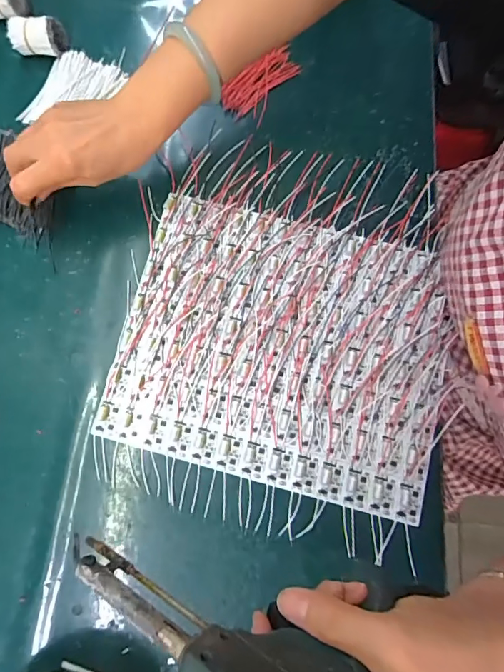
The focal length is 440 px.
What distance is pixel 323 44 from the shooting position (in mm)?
459

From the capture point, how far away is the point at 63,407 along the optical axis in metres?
0.384

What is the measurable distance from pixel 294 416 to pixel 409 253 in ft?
0.617

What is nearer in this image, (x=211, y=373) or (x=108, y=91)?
(x=211, y=373)

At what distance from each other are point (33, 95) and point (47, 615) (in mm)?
498

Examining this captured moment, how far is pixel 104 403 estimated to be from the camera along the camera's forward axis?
383 mm

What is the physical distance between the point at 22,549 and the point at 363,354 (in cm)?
34.0

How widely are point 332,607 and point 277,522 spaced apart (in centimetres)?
13.8

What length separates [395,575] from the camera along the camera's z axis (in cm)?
36.5

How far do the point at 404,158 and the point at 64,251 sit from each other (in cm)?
34.7

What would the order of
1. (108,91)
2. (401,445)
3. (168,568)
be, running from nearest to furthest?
(168,568) → (401,445) → (108,91)

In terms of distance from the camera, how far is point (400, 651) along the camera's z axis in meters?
0.219

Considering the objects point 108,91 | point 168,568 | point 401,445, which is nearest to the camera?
point 168,568

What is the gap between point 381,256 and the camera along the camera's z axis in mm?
417

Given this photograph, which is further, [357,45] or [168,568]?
[357,45]

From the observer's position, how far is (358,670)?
219 millimetres

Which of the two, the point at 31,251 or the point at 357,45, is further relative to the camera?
the point at 357,45

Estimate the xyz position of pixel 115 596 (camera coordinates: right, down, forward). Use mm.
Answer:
(-75, 143, 236)

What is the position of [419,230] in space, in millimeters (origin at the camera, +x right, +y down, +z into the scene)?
(157, -100, 422)

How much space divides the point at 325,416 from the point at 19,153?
1.123ft

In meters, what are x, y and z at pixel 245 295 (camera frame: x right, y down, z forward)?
(-0.006, -0.038, 0.406)

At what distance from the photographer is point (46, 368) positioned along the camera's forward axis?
15.32 inches

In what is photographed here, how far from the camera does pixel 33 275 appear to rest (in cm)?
40.7
